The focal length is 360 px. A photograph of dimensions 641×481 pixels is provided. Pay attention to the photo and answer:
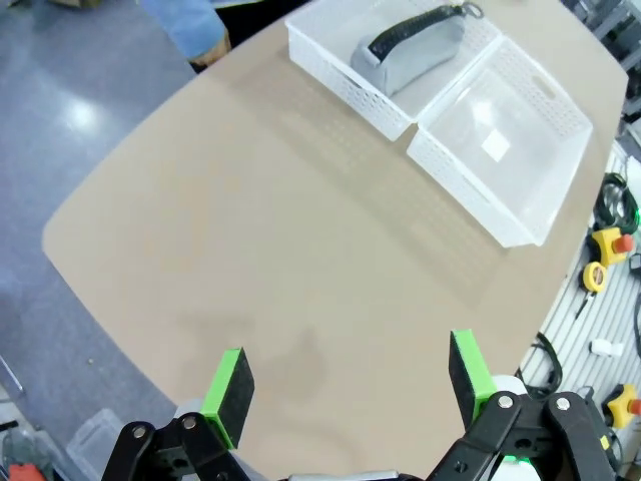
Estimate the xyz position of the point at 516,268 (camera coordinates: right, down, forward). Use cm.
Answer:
(27.5, 3.1, 46.8)

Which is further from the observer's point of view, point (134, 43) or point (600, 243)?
point (134, 43)

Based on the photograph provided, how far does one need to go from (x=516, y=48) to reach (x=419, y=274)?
0.408 m

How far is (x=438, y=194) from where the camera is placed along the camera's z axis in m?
0.469

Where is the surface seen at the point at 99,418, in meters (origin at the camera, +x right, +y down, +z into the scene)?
(-0.832, 0.641, 1.070)

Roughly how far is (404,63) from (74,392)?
1.466 metres

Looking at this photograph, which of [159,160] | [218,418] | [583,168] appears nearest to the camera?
[218,418]

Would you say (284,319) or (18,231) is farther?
(18,231)

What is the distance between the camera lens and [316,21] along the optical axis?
0.449 meters

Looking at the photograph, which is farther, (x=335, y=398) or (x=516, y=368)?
(x=516, y=368)

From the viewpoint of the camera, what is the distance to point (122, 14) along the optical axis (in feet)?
4.759

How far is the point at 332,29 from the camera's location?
487 mm

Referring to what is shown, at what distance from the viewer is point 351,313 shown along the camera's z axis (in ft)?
1.371

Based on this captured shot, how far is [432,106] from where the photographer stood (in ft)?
1.353

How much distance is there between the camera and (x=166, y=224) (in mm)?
403

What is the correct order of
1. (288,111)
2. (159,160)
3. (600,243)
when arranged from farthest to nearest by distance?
1. (600,243)
2. (288,111)
3. (159,160)

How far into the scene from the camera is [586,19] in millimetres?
1889

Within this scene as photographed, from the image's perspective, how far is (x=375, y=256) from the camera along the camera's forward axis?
0.436 m

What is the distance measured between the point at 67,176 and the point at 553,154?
1.643 metres

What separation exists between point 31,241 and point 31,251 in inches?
1.69

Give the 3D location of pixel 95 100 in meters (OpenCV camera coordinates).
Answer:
(-1.033, -0.662, 1.336)

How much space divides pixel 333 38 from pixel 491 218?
0.350 metres

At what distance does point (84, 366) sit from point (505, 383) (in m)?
1.436
